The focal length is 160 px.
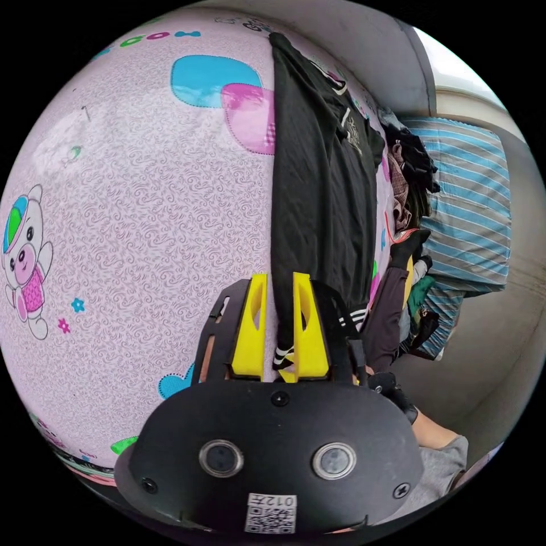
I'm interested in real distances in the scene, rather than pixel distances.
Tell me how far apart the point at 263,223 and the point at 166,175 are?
139 millimetres

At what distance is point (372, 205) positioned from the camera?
17.27 inches

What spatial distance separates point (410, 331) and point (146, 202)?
192.0cm

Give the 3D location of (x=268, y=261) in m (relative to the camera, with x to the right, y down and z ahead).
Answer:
(-0.009, -0.024, 0.236)

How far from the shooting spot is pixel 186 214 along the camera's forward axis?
0.503ft

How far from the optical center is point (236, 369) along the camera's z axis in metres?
0.062

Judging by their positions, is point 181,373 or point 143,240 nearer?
point 143,240

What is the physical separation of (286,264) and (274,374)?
225 millimetres

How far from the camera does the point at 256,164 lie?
19.2 cm

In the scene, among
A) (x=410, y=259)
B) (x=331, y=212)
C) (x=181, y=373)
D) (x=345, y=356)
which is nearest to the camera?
(x=345, y=356)

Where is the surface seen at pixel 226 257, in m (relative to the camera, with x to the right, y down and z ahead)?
(-0.060, -0.024, 0.194)

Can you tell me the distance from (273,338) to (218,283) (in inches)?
5.71

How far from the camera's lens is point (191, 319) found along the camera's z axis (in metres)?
0.178

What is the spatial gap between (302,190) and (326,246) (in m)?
0.115

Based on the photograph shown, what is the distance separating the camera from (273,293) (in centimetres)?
24.7

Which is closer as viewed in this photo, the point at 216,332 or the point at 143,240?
the point at 216,332

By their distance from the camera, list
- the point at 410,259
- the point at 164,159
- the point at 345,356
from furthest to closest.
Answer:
1. the point at 410,259
2. the point at 164,159
3. the point at 345,356

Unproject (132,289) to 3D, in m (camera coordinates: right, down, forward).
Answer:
(-0.150, 0.013, 0.130)

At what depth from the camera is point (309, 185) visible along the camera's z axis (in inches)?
10.03

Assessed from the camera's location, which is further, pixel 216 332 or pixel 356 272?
pixel 356 272

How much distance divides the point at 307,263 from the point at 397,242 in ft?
2.697

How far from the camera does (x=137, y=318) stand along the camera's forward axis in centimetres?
13.6

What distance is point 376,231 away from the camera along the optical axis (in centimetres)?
54.1
